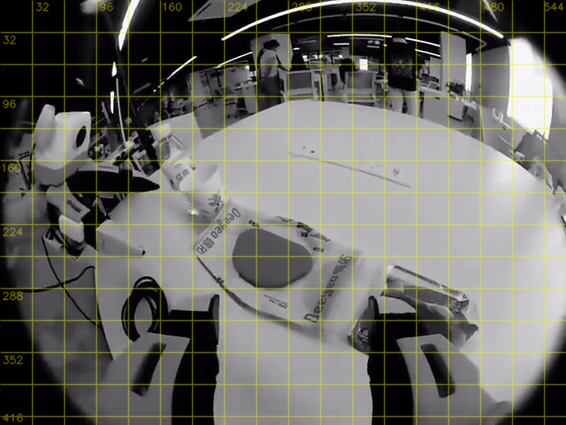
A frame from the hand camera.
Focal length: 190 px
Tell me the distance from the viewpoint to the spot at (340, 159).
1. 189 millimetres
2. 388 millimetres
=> 2. 388 millimetres
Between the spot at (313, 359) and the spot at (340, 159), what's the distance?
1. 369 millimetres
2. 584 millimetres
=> 1. 369 millimetres
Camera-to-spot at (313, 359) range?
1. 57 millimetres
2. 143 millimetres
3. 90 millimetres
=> 2. 143 millimetres
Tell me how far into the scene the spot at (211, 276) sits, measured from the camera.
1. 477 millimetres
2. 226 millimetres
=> 2. 226 millimetres
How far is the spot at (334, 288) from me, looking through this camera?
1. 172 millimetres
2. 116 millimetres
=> 1. 172 millimetres
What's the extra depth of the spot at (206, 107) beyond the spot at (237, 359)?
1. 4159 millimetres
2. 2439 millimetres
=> 1. 4159 millimetres
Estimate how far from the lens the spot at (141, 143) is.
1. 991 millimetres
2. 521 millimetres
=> 2. 521 millimetres
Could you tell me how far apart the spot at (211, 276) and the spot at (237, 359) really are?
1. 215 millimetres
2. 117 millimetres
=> 2. 117 millimetres
